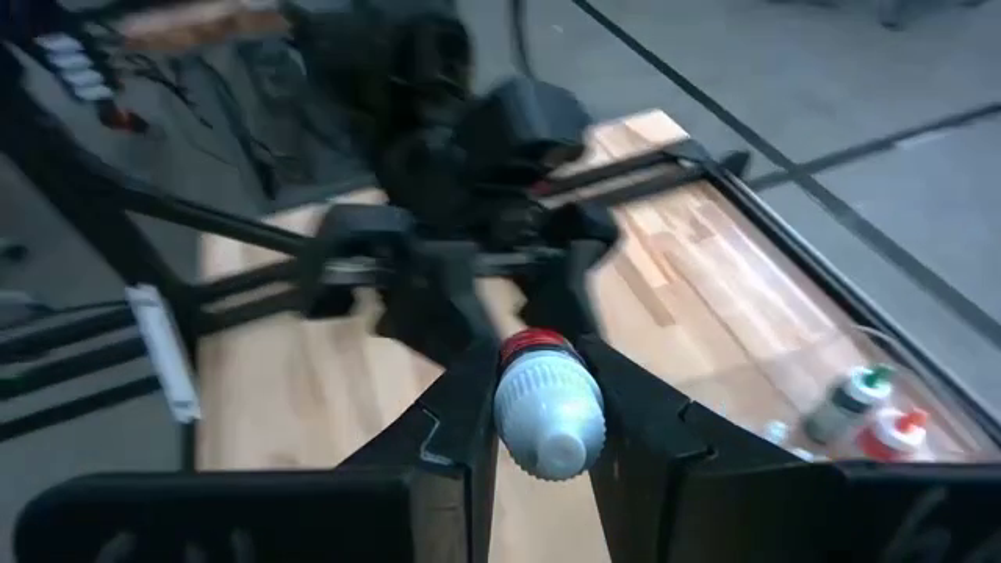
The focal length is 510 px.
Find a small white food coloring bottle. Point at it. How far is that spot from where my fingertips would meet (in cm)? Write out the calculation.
Where the fingertips would meet: at (548, 365), depth ≈ 10.9 cm
Small white food coloring bottle: at (546, 410), depth ≈ 7.2 cm
Forward = object depth - fingertip depth = 7.2 - 10.9 = -3.7 cm
Right of the fingertips ≈ -0.4 cm
Down from the fingertips ≈ 0.0 cm
Total distance = sqrt(forward^2 + right^2 + down^2) = sqrt((-3.7)^2 + (-0.4)^2 + 0.0^2) = 3.7 cm
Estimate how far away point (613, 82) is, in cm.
258.8
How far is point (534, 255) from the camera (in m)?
0.276
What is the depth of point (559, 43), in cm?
290.2
